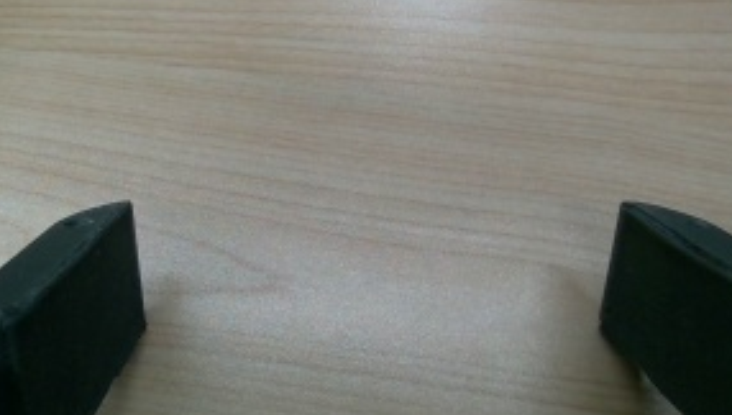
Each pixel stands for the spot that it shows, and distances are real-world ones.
> Length of the straight line joining the point at 139,313 and the point at 700,339?
8.3 cm
> Between the point at 334,285 and the point at 577,219, how far is it?
5.0 cm
> How much is the distance from the point at 344,67 to the point at 195,357?
7.2 cm
> What distance is the point at 195,357 from the camera at?
9.6 cm
> the depth at the point at 334,285?
10.4 cm
> In this picture, how far from the camera is the point at 700,339?
7.2 cm
> Along the viewing direction, how far away is the point at 559,252?
11.0 cm
> Find the depth of the point at 577,219.
11.4 cm
